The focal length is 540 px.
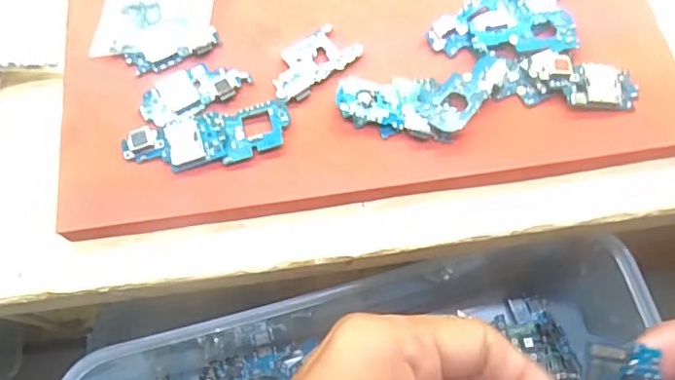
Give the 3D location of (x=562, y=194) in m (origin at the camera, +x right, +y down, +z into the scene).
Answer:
(0.088, 0.002, 0.212)

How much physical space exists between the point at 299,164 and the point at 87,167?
8.2 cm

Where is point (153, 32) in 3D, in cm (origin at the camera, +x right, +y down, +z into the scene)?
(-7.6, -6.5, 22.2)

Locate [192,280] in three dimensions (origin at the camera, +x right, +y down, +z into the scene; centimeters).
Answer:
(-5.4, 3.3, 20.1)

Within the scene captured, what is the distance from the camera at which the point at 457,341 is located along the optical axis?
0.179m

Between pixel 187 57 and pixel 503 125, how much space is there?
130mm

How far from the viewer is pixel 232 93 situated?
0.702ft

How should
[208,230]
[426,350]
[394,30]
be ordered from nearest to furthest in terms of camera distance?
[426,350]
[208,230]
[394,30]

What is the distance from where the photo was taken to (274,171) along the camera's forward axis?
205 millimetres

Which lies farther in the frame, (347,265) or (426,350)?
(347,265)

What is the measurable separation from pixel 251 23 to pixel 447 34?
0.268 ft

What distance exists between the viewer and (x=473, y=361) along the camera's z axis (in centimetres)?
18.1

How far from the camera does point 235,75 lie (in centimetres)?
21.6

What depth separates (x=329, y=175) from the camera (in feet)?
0.673

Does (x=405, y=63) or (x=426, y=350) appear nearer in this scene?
(x=426, y=350)

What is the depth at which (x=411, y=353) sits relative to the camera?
0.166m

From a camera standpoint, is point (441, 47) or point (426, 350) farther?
point (441, 47)

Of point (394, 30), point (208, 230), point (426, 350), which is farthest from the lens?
point (394, 30)

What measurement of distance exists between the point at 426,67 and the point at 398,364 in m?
0.118

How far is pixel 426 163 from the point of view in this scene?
205 mm

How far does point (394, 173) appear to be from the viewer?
20.4cm

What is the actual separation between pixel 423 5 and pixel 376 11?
20 millimetres

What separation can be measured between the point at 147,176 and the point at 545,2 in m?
0.177
